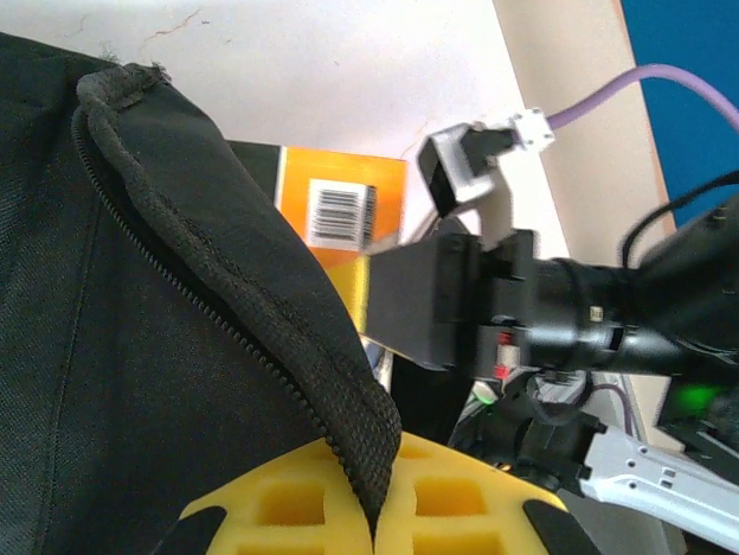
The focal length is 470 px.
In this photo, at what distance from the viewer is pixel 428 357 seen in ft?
0.697

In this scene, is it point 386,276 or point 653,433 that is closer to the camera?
point 386,276

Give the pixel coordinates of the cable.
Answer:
(653,72)

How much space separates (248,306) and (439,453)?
0.040m

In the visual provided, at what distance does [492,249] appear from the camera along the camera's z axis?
22.0 centimetres

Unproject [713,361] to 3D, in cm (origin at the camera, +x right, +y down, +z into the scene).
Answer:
(16.4, 4.0, 22.0)

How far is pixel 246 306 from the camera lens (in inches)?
2.92

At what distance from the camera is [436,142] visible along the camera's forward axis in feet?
0.801

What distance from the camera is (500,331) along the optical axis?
0.657 feet

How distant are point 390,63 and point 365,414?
53.3 centimetres

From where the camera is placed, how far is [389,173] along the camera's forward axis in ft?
0.799

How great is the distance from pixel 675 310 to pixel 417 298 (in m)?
0.108

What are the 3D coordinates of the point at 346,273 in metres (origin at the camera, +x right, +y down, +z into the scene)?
(-0.011, -0.002, 0.217)

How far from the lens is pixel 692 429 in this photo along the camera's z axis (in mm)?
223

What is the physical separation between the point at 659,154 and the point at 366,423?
2.221 ft

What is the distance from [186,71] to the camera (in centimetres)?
41.3

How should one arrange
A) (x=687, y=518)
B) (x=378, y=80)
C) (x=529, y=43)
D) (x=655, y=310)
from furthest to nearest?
(x=529, y=43) → (x=378, y=80) → (x=687, y=518) → (x=655, y=310)

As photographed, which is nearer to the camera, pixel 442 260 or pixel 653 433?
pixel 442 260
